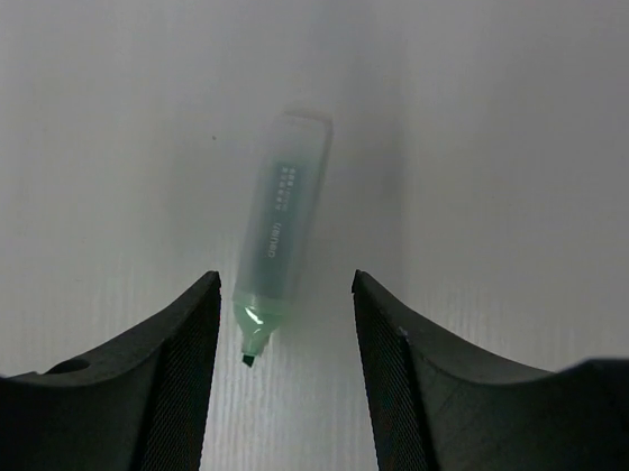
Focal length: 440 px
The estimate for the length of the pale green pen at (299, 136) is 4.3 inches.
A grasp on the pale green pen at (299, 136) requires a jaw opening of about 1.0 inches.
